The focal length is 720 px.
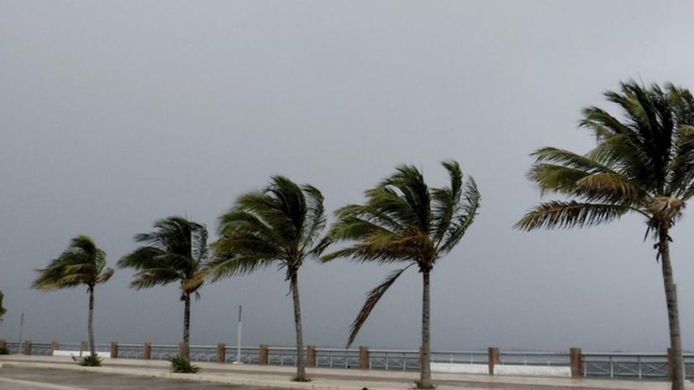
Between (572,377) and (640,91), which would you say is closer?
(640,91)

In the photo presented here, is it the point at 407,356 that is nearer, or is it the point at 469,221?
the point at 469,221

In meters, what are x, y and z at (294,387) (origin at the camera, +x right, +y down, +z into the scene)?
(-1.60, 5.89, 21.92)

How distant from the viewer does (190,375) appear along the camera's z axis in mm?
27062

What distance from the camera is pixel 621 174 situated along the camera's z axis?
15703mm

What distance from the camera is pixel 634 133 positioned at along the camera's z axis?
1573 centimetres

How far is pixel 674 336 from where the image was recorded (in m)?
14.8

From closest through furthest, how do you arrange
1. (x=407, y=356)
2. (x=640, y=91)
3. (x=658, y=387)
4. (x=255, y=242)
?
(x=640, y=91) → (x=658, y=387) → (x=255, y=242) → (x=407, y=356)

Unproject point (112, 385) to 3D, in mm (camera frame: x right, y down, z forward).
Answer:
(-7632, 6212, 23422)

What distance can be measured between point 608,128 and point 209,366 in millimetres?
23684

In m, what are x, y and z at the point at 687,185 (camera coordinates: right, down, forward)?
(7.39, -0.21, 15.59)

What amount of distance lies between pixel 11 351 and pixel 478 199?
45752 millimetres

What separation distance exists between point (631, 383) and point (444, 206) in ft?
26.5

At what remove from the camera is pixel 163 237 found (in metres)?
29.6

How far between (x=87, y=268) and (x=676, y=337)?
26932 millimetres

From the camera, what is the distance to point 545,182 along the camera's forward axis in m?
15.5

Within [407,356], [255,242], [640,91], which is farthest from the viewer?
[407,356]

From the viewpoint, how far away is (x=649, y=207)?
15.1 metres

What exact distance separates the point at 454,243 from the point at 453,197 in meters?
1.30

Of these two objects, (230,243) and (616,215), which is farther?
(230,243)

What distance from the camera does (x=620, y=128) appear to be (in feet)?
52.0

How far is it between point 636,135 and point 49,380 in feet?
71.7

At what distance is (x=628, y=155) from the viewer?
15586 millimetres
